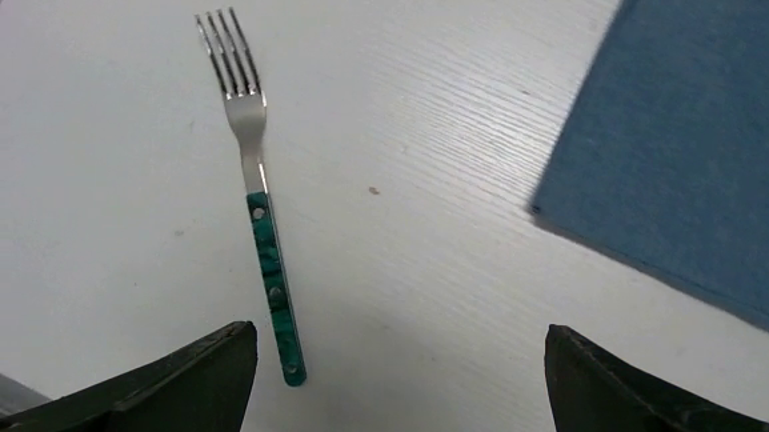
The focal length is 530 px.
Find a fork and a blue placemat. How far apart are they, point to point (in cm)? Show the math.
Fork: at (220, 31), depth: about 30.3 cm
Blue placemat: at (700, 166), depth: about 28.6 cm
Difference in the image plane: about 28.3 cm
Depth difference = 30.3 - 28.6 = 1.7 cm
Distance = sqrt(difference in the image plane^2 + depth difference^2) = sqrt(28.3^2 + 1.7^2) = 28.4 cm
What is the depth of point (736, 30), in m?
0.279
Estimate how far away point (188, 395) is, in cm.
10.8
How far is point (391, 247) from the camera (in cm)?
30.7
